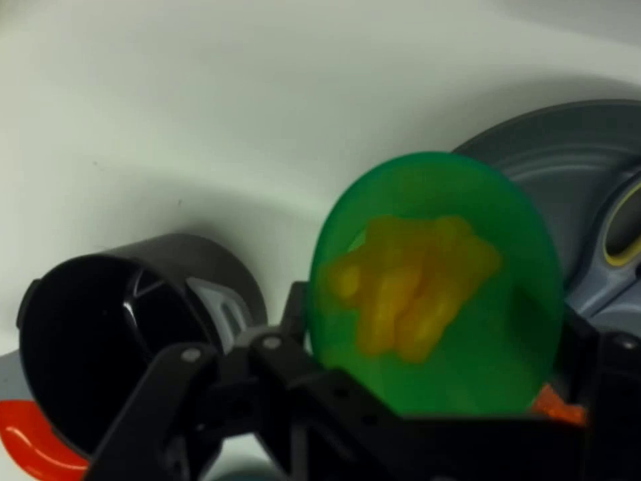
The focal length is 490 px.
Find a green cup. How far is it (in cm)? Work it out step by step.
Location: (482, 375)
Edge pixels: (309, 283), (561, 283)
Size in the image = 561 - 309 = 252 px
Real size: about 7.5 cm
Distance from the camera = focal length * real size / size in the image = 490 * 7.5 / 252 = 14.6 cm
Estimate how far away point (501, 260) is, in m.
0.15
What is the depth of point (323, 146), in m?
0.30
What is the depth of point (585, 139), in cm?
26.4
